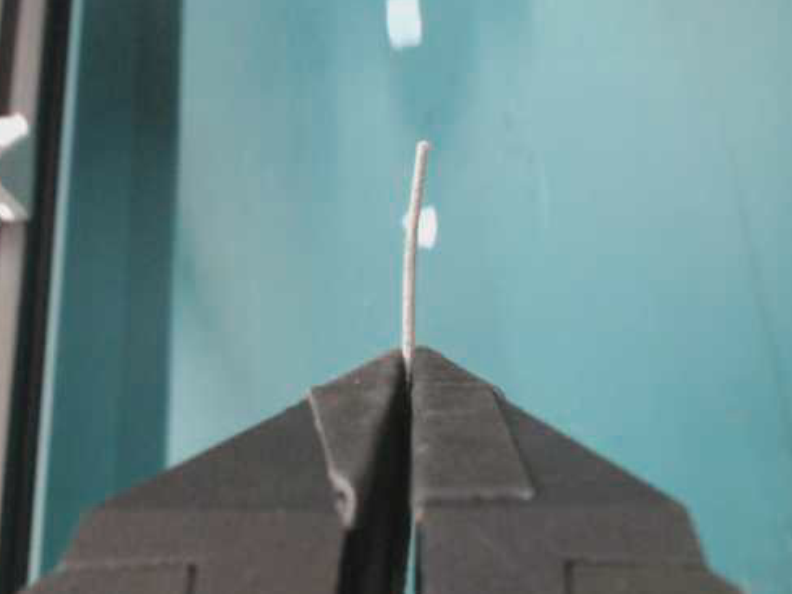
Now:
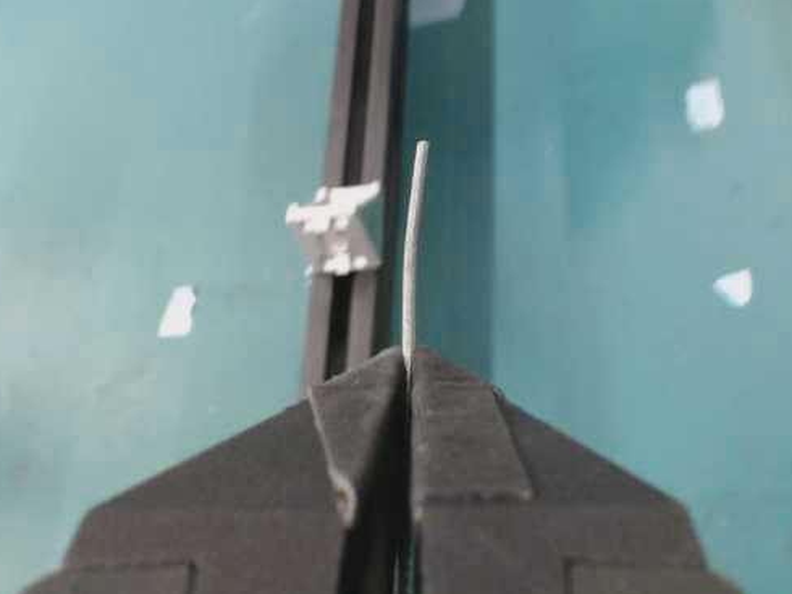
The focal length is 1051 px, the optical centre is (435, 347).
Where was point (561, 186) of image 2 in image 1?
[251, 108]
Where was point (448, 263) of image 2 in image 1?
[127, 195]
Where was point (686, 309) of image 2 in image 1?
[376, 249]
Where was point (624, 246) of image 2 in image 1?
[315, 178]
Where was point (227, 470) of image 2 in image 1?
on the gripper
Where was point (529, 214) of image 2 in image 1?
[216, 140]
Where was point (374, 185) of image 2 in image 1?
[21, 120]
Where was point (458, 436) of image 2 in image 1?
on the gripper
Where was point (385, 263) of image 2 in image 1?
[42, 206]
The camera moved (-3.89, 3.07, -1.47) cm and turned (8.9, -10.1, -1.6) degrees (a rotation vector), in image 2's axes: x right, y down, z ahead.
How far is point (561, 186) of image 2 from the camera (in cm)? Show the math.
In image 1: (251, 108)
Lens distortion: small
Corrected for the turn = (251, 108) rotated by (-8.9, 10.1, 1.6) degrees = (445, 275)
Disparity in x = 445 - 561 = -116 px
Pixels from centre = 445 - 435 = 10 px
Depth = (focal length * move right - pixels from centre * move ahead) / disparity = (1051 * (-3.89) - 10 * (-1.47)) / (-116) = (-4088.39 - (-14.7)) / (-116) = -4073.69 / (-116) = 35.1 cm
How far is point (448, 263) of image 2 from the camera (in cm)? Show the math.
In image 1: (127, 195)
Lens distortion: small
Corrected for the turn = (127, 195) rotated by (-8.9, 10.1, 1.6) degrees = (325, 356)
Disparity in x = 325 - 448 = -123 px
Pixels from centre = 325 - 435 = -110 px
Depth = (focal length * move right - pixels from centre * move ahead) / disparity = (1051 * (-3.89) - (-110) * (-1.47)) / (-123) = (-4088.39 - 161.7) / (-123) = -4250.09 / (-123) = 34.6 cm
